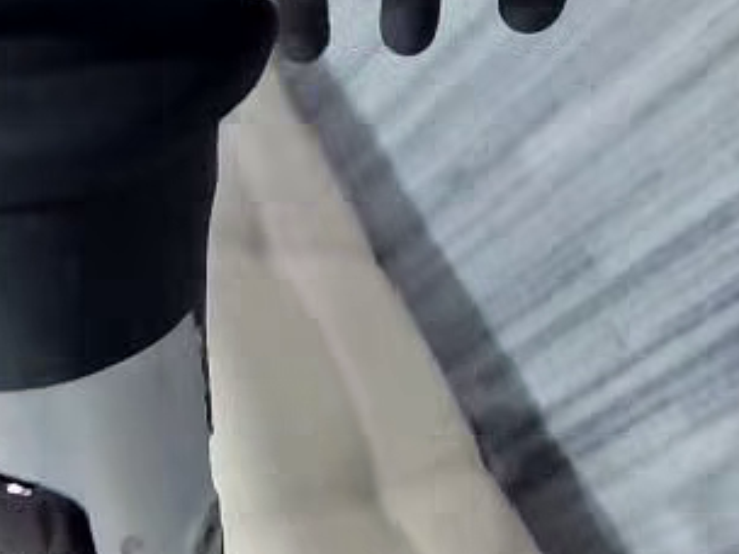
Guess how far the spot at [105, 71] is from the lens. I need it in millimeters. 51mm
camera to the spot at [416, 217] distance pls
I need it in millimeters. 710mm
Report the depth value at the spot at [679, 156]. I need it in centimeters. 60.7cm
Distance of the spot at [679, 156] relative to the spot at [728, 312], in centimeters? 12.5cm
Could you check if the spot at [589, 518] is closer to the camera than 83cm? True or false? True
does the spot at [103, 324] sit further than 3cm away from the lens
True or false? True
